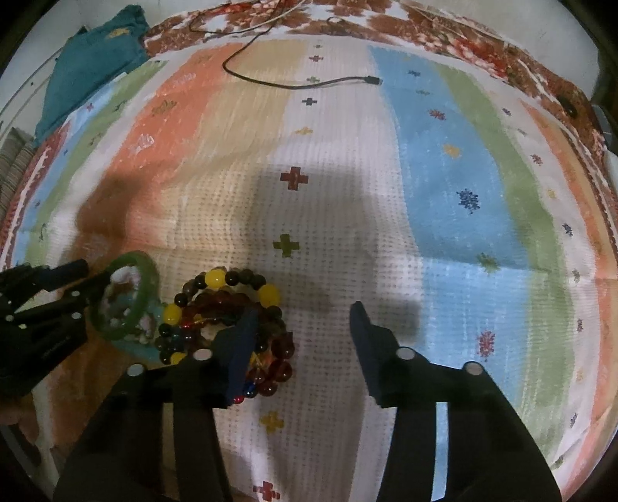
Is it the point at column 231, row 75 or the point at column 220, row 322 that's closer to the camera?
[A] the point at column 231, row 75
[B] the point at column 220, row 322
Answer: B
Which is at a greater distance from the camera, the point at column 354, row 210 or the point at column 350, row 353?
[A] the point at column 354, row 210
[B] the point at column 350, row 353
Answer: A
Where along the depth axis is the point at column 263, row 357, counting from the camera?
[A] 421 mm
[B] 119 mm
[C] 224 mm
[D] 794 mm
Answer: B
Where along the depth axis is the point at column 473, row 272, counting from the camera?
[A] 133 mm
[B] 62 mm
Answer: A
